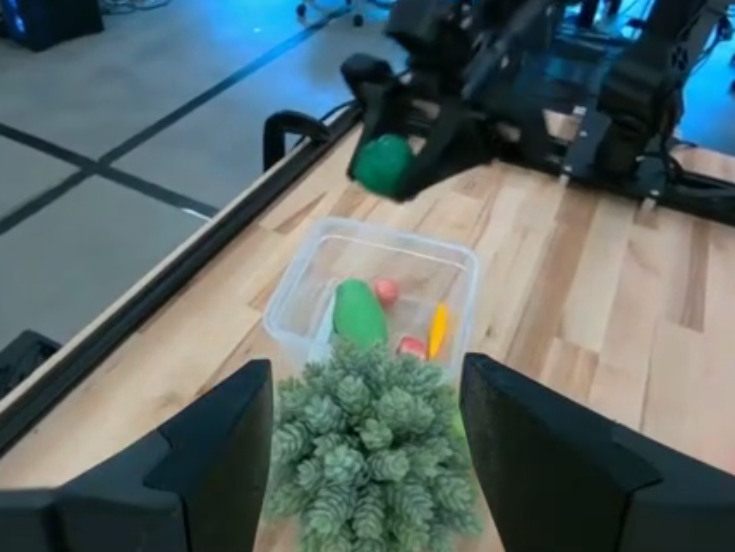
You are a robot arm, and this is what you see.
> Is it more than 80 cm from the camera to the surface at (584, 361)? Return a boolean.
false
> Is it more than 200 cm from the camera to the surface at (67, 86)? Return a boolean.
true
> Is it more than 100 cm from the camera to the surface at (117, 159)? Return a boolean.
true
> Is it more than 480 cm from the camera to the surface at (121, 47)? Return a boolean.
false
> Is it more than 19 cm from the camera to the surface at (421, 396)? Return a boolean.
true
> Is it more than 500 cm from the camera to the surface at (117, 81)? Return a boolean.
false
